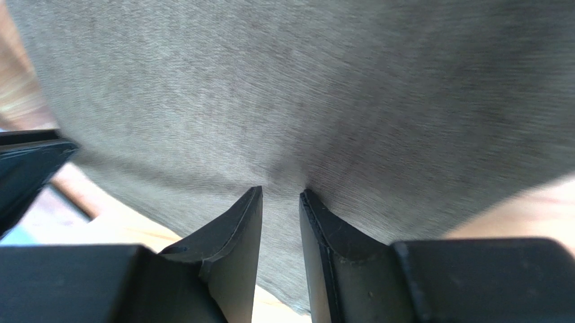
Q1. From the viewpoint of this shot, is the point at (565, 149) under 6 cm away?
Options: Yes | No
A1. No

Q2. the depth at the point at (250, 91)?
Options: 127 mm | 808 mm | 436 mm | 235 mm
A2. 127 mm

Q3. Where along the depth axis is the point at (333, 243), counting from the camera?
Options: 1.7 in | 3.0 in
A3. 3.0 in

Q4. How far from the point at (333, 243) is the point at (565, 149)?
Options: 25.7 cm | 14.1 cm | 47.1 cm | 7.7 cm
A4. 7.7 cm

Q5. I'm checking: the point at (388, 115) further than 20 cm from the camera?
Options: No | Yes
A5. No

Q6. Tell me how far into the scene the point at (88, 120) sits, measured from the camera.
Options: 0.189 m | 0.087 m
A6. 0.189 m

